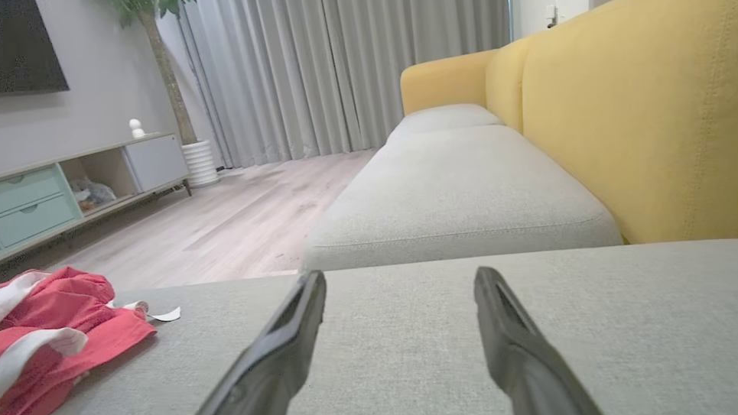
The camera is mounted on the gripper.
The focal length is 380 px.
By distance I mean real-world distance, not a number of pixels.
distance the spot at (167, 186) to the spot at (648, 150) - 9.4 ft
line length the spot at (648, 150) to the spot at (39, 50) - 10.1 ft
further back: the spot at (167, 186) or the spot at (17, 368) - the spot at (167, 186)
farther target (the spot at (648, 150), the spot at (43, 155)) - the spot at (43, 155)
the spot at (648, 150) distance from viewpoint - 1.8 ft
